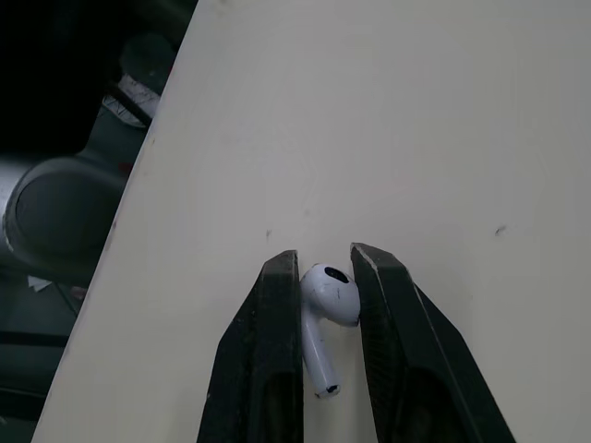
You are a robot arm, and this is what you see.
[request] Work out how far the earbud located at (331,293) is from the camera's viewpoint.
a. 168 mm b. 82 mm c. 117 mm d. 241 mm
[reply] b.
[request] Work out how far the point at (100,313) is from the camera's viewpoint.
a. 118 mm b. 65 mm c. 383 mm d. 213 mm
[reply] a.
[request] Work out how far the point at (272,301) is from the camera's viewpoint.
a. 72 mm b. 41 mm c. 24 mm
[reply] a.
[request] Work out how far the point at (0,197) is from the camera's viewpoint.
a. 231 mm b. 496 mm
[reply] a.
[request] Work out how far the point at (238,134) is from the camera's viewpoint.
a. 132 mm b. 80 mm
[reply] a.
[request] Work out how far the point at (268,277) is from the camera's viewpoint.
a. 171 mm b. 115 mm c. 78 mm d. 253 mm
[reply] c.
